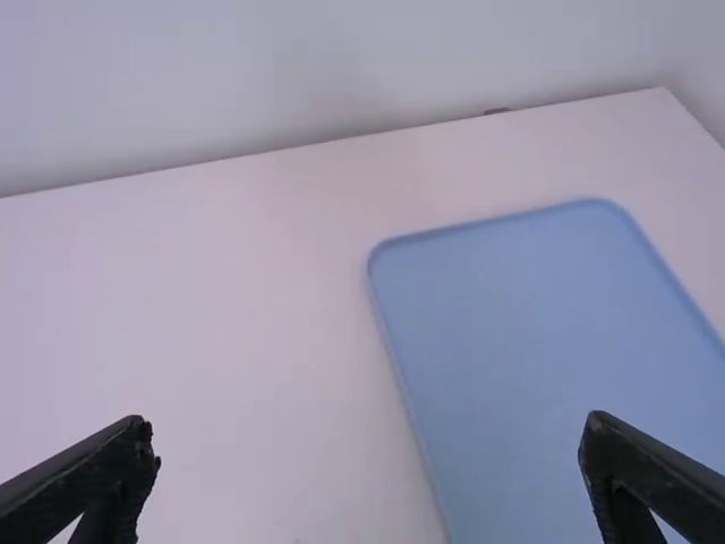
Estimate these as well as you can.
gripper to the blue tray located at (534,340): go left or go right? right
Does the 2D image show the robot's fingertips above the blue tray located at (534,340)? no
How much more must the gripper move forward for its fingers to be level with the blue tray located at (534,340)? ~0.237 m
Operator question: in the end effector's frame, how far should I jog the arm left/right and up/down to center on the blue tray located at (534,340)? right by 0.139 m and down by 0.134 m
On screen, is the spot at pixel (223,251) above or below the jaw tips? above
